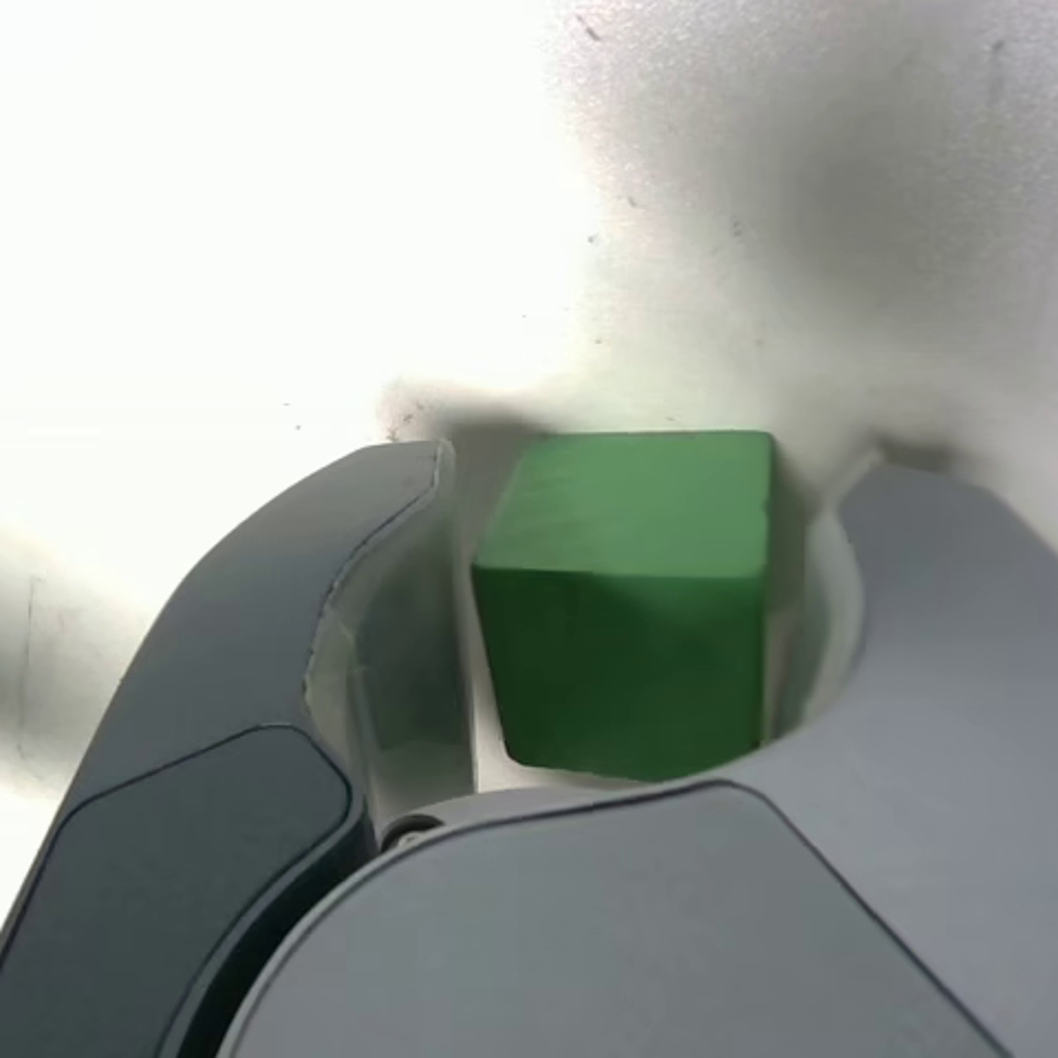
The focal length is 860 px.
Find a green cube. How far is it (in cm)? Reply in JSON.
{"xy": [633, 602], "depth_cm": 11.5}
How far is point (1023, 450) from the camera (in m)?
0.126
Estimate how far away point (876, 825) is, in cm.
5.8
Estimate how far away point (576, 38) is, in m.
0.115
